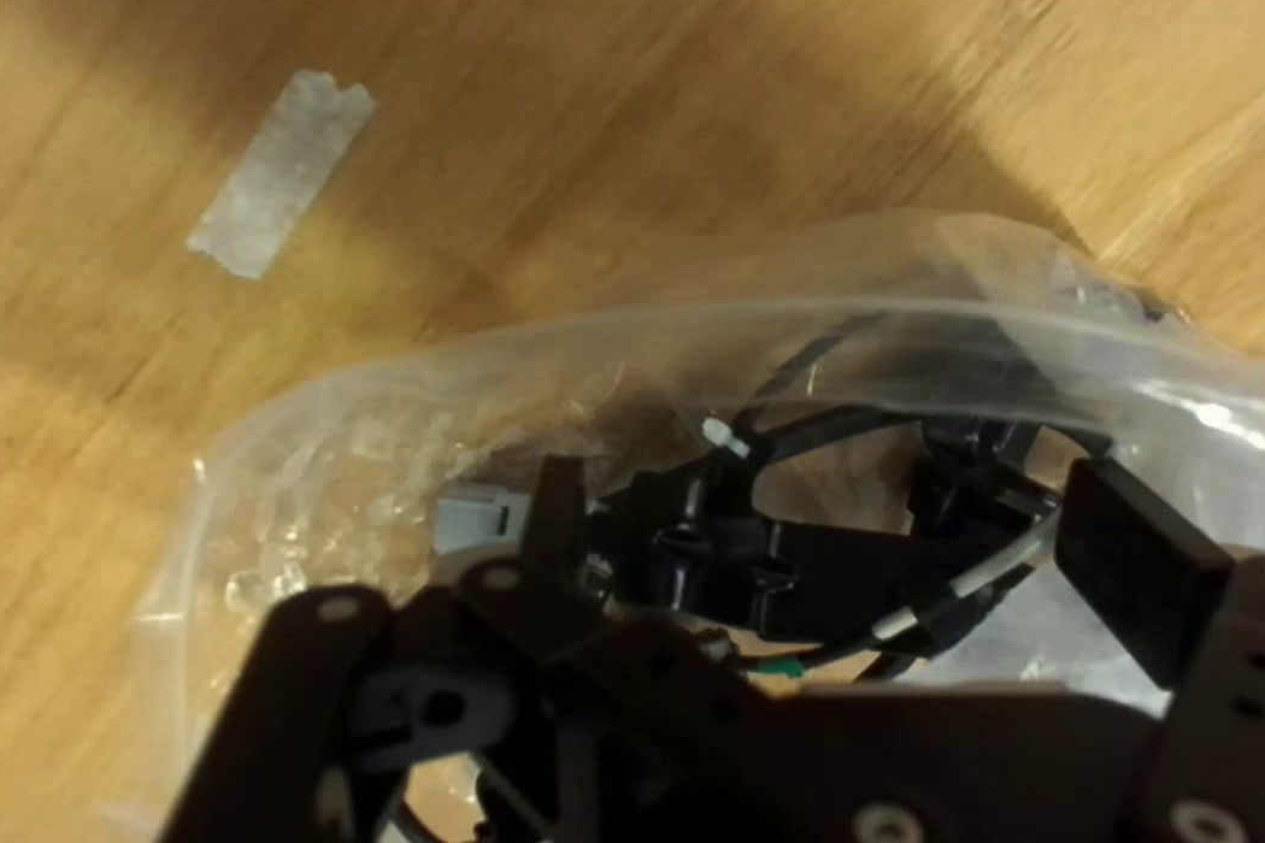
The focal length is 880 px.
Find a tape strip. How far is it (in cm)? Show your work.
Location: (313, 122)
Opposite edges: (219, 263), (336, 86)
Span in pixels = sqrt((336 - 219)**2 + (263 - 86)**2) = 212 px
Actual span ~ 4.0 cm
Depth = focal length * actual span / span in pixels = 880 * 4.0 / 212 = 16.6 cm
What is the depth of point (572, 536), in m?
0.131
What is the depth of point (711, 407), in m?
0.215
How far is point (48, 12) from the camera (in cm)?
13.7
